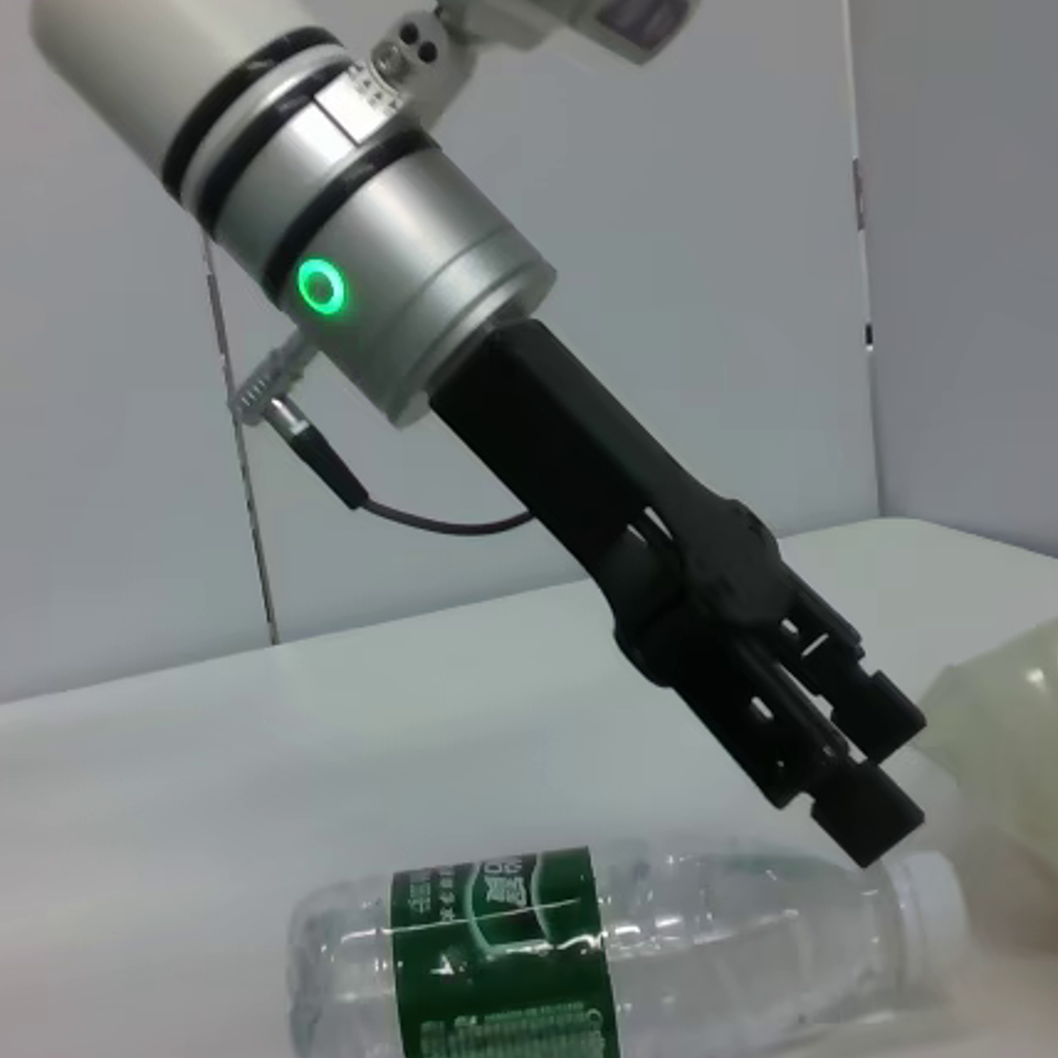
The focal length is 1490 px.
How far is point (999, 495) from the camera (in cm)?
87.5
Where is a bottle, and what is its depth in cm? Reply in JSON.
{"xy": [599, 965], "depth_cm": 38.1}
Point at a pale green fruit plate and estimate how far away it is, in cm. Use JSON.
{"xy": [1017, 708], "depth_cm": 51.5}
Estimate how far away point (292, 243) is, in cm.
37.7
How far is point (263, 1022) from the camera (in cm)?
45.3
